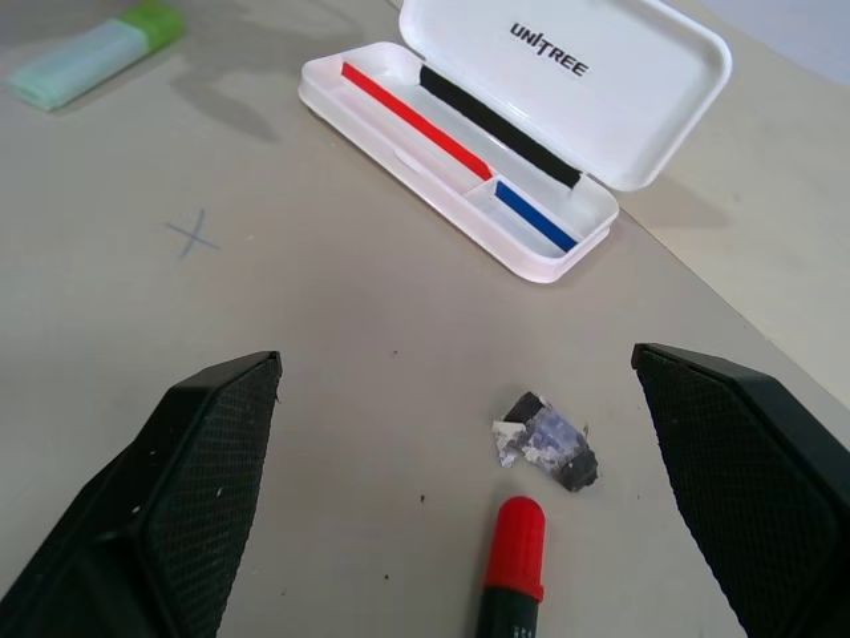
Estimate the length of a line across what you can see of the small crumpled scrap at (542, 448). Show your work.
True span ≈ 4.1 cm
Edge pixels: (504, 416), (586, 486)
Apparent span = √((586 − 504)² + (486 − 416)²) = 108 px
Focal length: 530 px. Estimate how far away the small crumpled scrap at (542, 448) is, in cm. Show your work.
Distance = focal length × true span / apparent span = 530 × 4.1 / 108 = 20.1 cm
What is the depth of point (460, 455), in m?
0.209
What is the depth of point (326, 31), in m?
0.385
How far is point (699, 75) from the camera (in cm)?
25.8
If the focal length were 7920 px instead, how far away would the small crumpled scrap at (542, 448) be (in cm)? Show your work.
Distance = focal length × true span / apparent span = 7920 × 4.1 / 108 = 300.7 cm
